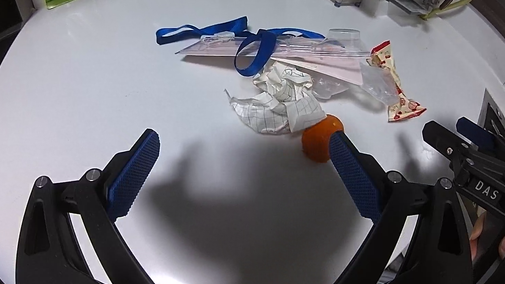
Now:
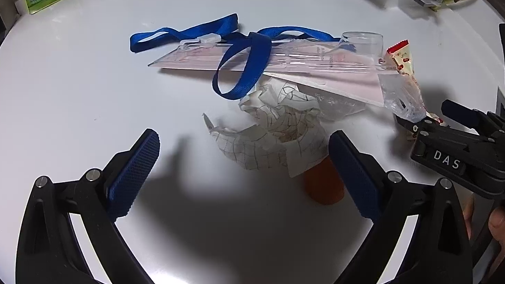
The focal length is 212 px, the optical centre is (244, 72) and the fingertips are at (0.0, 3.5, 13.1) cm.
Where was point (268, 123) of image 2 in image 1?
[274, 91]
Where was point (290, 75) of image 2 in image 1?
[290, 59]
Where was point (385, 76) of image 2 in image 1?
[366, 66]
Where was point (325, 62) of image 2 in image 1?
[317, 51]
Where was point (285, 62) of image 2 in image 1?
[286, 50]
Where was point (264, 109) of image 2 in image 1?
[271, 84]
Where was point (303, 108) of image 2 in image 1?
[300, 81]
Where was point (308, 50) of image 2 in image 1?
[304, 43]
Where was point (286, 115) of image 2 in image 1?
[287, 87]
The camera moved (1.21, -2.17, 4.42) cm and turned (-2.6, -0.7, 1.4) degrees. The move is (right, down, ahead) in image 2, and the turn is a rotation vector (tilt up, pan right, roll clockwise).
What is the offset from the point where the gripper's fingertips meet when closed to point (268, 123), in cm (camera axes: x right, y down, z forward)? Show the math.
Match in image 1: (274, 91)
Lens distortion: small
Corrected for the turn = (274, 91) rotated by (2.6, 0.7, -1.4) degrees = (277, 81)
Disparity in y = 81 − 123 = -42 px
Pixels from centre = 81 − 72 = 9 px
Depth = (focal length × move down − pixels from centre × move ahead) / disparity = (212 × (-2.17) − 9 × 4.42) / (-42) = (-460.04 − 39.78) / (-42) = -499.82 / (-42) = 11.9 cm
Right of the camera = (x − centre x) × depth / focal length = (268 − 244) × 11.9 / 212 = 1.3 cm
Down from the camera = (y − centre y) × depth / focal length = (123 − 72) × 11.9 / 212 = 2.9 cm
From the fingertips = (right, down, depth) − fingertips = (1.3, 2.9, 11.9) − (0.0, 3.5, 13.1) = (1.3, -0.6, -1.2) cm
Is that point where the fingertips would close? yes
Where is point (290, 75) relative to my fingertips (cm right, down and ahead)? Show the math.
Match in image 1: (290, 59)
Lens distortion: small
Corrected for the turn = (290, 59) rotated by (2.6, 0.7, -1.4) degrees = (292, 48)
Disparity in y = 48 − 75 = -27 px
Pixels from centre = 48 − 72 = -24 px
Depth = (focal length × move down − pixels from centre × move ahead) / disparity = (212 × (-2.17) − (-24) × 4.42) / (-27) = (-460.04 − (-106.08)) / (-27) = -353.96 / (-27) = 13.1 cm
Right of the camera = (x − centre x) × depth / focal length = (290 − 244) × 13.1 / 212 = 2.8 cm
Down from the camera = (y − centre y) × depth / focal length = (75 − 72) × 13.1 / 212 = 0.2 cm
From the fingertips = (right, down, depth) − fingertips = (2.8, 0.2, 13.1) − (0.0, 3.5, 13.1) = (2.8, -3.3, 0.0) cm
Is that point where the fingertips would close? no
